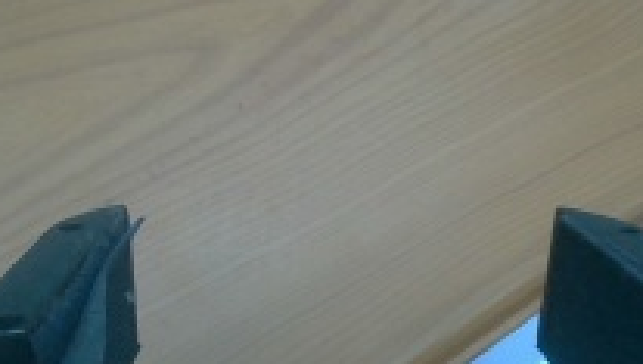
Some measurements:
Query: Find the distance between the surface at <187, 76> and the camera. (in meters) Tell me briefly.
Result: In this image, the depth of the surface at <187, 76> is roughly 0.206 m.
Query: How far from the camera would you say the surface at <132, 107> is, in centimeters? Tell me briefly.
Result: Measured from the camera, the surface at <132, 107> is 19.7 cm away.
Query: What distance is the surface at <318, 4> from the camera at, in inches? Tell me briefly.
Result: The camera sees the surface at <318, 4> at a depth of 9.1 in.
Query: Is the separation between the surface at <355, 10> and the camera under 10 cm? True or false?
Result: false
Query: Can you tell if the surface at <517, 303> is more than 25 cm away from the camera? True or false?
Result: false
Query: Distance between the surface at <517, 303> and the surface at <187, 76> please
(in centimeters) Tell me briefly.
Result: The straight-line distance between the surface at <517, 303> and the surface at <187, 76> is 11.5 cm.
